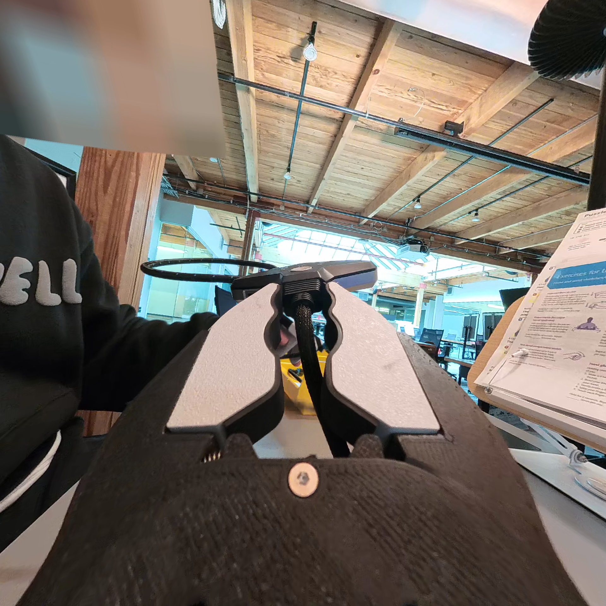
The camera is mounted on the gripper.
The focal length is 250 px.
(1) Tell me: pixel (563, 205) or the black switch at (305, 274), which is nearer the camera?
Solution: It's the black switch at (305, 274).
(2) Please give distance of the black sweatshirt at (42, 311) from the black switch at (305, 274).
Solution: Estimated: 312mm.
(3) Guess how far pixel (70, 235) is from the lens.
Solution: Close to 318mm.
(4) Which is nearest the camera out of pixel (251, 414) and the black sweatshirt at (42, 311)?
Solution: Pixel (251, 414) is nearer.
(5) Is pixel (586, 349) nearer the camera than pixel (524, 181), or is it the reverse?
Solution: Going with pixel (586, 349).
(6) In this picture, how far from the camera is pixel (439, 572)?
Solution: It's 40mm away.
